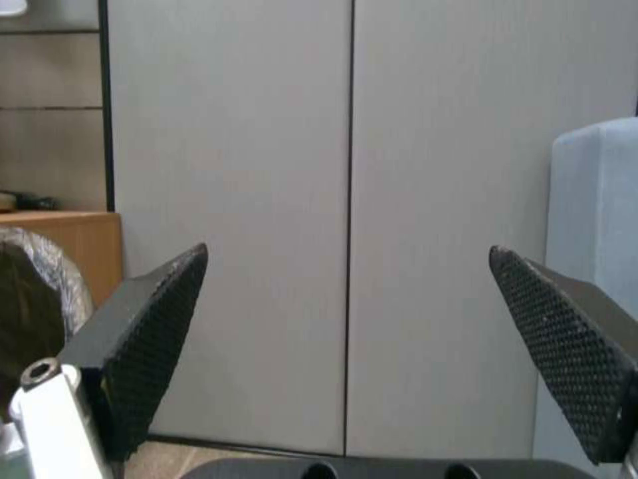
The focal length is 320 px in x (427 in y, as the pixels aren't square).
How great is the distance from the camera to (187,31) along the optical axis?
2.215ft

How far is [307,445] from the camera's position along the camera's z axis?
0.769 m

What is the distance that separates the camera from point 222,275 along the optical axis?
73.8cm

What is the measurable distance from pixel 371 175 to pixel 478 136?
20.6cm

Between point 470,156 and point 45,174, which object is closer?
point 470,156

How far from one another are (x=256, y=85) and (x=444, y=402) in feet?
2.122

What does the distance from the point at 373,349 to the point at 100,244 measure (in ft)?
2.025

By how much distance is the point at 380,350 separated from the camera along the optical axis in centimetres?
70.4

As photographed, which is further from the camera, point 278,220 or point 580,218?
point 278,220

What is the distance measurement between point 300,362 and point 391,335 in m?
0.211

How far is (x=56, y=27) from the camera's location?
72.6 cm

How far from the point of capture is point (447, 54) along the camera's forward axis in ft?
1.945

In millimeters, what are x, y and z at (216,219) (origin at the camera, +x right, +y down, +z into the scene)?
(-230, -37, 720)

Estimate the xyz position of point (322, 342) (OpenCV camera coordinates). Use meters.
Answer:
(0.008, 0.170, 0.724)

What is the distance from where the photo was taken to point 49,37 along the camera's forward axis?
73.1 cm

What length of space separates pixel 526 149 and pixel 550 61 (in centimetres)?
11.8

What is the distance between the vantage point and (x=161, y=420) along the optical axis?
82.1 centimetres

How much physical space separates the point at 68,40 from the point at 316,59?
577 millimetres

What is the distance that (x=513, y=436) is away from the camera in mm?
680

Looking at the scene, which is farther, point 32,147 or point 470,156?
point 32,147

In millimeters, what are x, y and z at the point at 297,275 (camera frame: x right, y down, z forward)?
(-48, 57, 710)
